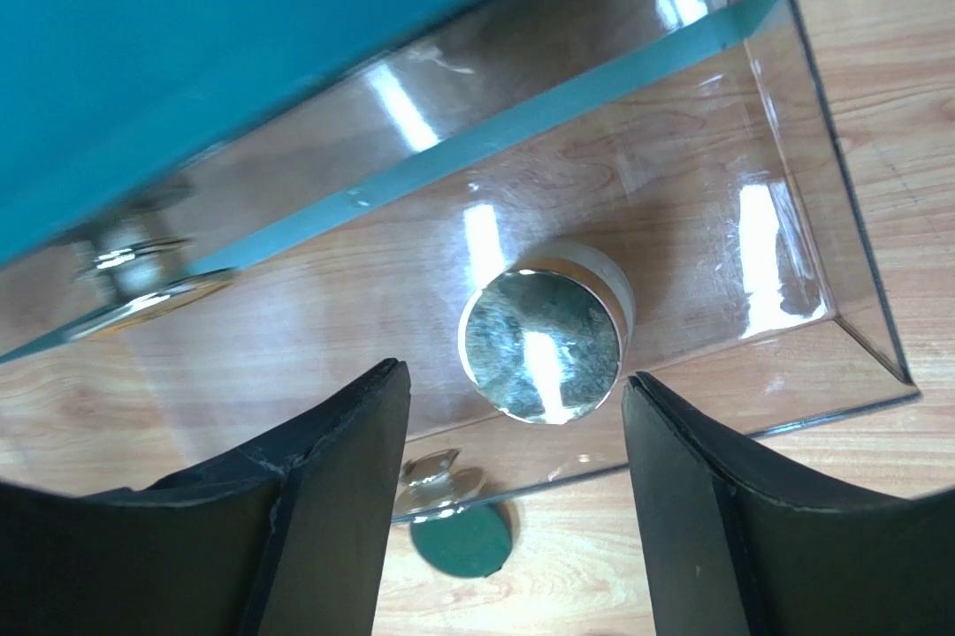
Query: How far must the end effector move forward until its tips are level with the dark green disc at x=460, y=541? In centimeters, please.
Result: 0.9 centimeters
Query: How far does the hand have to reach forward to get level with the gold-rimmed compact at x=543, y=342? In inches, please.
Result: 0.9 inches
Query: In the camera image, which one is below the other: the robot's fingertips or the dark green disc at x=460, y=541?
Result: the dark green disc at x=460, y=541
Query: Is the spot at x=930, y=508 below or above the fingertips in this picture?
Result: below
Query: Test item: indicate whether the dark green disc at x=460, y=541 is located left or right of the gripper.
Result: left
